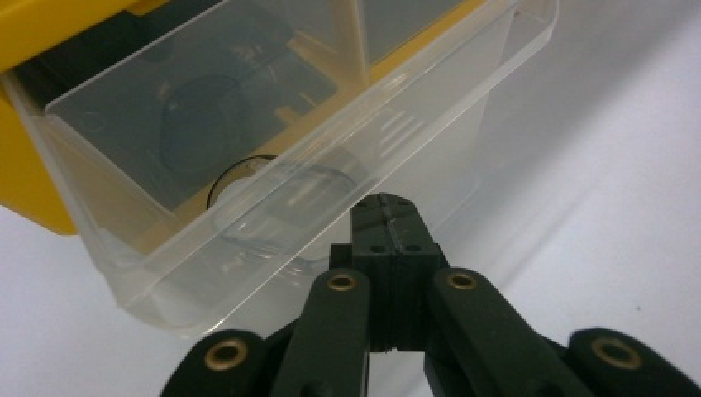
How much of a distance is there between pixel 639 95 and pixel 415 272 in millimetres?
203

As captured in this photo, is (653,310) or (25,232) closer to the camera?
(653,310)

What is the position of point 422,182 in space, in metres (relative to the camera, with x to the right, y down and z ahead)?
(0.035, -0.008, 0.177)

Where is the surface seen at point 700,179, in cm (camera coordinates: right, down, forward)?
(16.4, -0.9, 16.7)

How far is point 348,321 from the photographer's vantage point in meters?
0.060

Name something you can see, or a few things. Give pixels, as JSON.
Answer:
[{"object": "clear plastic drawer", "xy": [273, 166]}]

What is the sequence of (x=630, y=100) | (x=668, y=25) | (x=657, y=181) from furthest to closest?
(x=668, y=25) > (x=630, y=100) > (x=657, y=181)

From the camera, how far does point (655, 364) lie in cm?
5.3

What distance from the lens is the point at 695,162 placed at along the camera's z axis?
0.564ft

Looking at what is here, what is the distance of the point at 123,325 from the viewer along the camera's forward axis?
165 millimetres

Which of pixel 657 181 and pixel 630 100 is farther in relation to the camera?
pixel 630 100

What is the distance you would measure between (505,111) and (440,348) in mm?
170

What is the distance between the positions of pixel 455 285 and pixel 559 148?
153 mm

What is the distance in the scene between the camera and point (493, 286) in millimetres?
68

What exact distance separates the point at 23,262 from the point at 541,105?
0.295 m

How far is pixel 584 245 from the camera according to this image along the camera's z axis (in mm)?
158

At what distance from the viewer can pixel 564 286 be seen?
150mm

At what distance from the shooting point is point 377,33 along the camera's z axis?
188 mm
